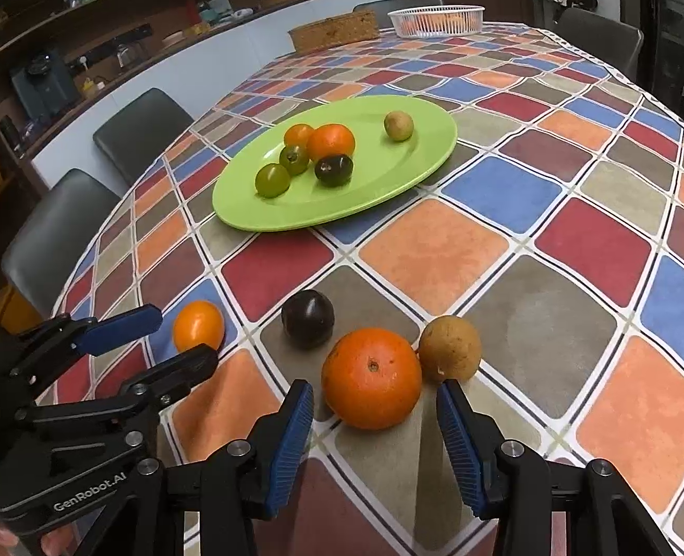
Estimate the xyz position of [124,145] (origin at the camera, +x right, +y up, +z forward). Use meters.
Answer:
(-0.712, 0.436, 0.801)

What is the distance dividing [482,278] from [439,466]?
9.5 centimetres

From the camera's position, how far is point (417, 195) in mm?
210

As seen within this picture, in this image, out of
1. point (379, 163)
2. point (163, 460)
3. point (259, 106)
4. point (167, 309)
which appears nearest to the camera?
point (163, 460)

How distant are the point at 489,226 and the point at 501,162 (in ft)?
0.25

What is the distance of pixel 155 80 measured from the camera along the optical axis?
94.6 centimetres

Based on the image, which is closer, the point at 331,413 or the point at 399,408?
the point at 399,408

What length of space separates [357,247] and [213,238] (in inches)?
5.23

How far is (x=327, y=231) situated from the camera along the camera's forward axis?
212 mm

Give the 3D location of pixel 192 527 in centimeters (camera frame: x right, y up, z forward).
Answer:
(-8.1, -12.3, 11.3)

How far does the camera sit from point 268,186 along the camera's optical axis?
24.3cm

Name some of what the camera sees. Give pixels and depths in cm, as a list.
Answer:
- dark plum (307, 317): 15.0 cm
- brown round fruit (448, 348): 11.4 cm

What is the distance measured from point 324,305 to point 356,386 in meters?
0.05

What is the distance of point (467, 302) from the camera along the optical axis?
15.0cm

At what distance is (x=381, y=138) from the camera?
268 millimetres

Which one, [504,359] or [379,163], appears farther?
[379,163]

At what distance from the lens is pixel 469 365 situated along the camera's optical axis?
114mm

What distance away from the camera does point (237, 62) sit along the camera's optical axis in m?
1.43
